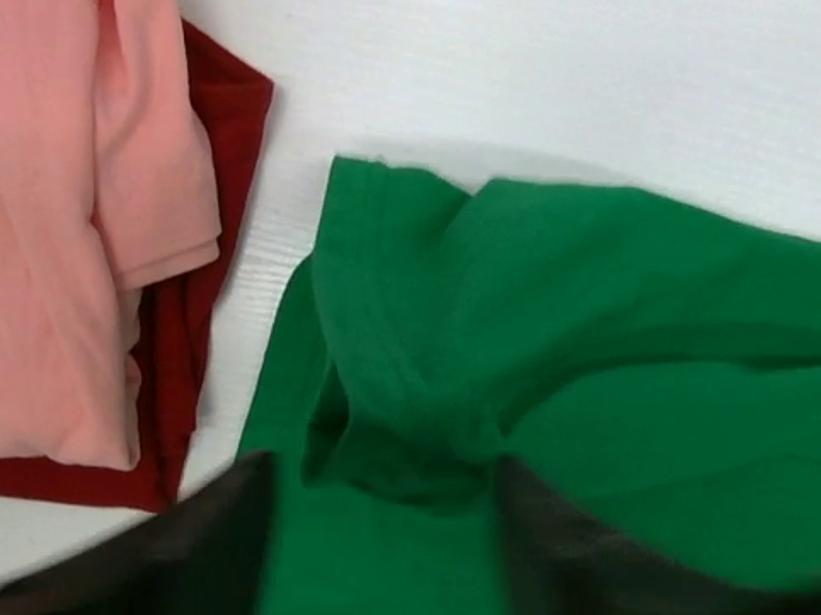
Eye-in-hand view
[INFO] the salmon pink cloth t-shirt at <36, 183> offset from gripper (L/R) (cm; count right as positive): -12
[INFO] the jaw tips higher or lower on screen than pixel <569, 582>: higher
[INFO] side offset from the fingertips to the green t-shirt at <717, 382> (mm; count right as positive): +127
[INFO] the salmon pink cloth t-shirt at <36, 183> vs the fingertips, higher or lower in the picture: higher
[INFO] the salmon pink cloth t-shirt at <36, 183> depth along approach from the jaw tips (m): 0.11
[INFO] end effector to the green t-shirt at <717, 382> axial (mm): 83
